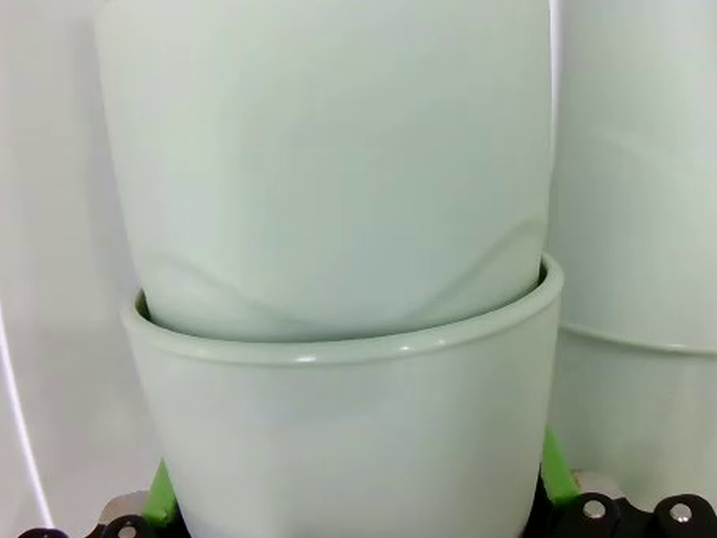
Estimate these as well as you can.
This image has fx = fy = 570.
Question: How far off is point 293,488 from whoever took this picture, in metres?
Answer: 0.08

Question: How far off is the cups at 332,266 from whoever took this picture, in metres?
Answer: 0.07

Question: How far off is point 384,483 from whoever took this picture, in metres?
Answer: 0.08

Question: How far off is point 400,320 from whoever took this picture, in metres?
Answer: 0.07

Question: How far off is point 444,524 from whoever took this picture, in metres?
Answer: 0.08

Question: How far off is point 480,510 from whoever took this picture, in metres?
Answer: 0.08

